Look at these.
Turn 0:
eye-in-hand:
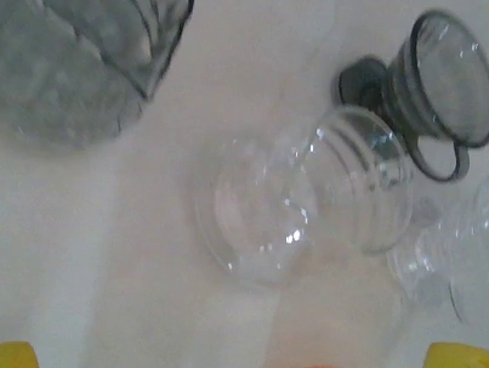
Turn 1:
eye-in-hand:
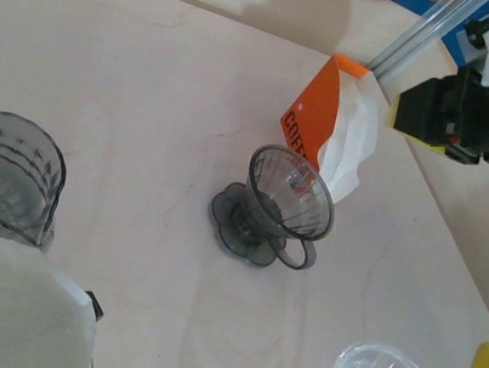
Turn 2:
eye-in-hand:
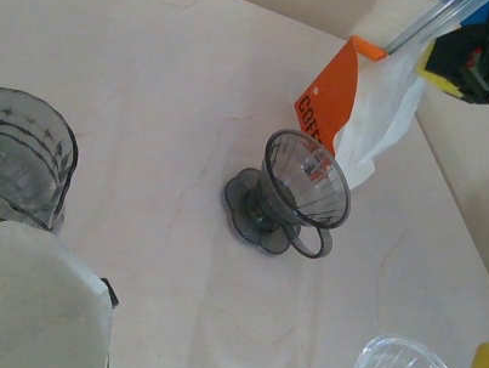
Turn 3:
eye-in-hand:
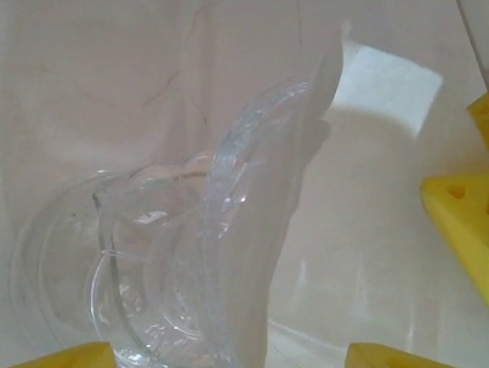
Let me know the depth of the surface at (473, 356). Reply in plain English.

Along the camera's viewing axis, the surface at (473, 356) is 0.146 m out.

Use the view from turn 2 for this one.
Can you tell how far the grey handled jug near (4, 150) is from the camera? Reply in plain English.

Seen from the camera, the grey handled jug near (4, 150) lies at a depth of 0.323 m.

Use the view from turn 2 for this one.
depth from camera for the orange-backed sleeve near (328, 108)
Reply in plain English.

In camera coordinates, the orange-backed sleeve near (328, 108) has a depth of 0.580 m.

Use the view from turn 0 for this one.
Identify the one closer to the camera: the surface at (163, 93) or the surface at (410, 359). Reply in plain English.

Of the surface at (163, 93) and the surface at (410, 359), the one in front from the camera's view is the surface at (163, 93).

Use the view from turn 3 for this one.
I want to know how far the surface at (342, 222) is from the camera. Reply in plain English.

The estimated depth of the surface at (342, 222) from the camera is 0.158 m.

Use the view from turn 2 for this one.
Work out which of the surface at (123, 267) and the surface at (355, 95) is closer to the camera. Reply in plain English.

Between the surface at (123, 267) and the surface at (355, 95), the lens is nearest to the surface at (123, 267).

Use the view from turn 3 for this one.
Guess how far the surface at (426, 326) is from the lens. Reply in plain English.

The range from the camera to the surface at (426, 326) is 0.149 m.

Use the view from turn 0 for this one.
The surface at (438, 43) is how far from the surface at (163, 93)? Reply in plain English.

From the surface at (163, 93) to the surface at (438, 43) it is 0.222 m.

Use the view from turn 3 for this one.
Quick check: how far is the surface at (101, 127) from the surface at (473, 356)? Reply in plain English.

The distance from the surface at (101, 127) to the surface at (473, 356) is 0.214 m.

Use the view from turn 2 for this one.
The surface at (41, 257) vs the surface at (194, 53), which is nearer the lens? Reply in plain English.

Measured from the camera, the closer of the surface at (41, 257) and the surface at (194, 53) is the surface at (41, 257).

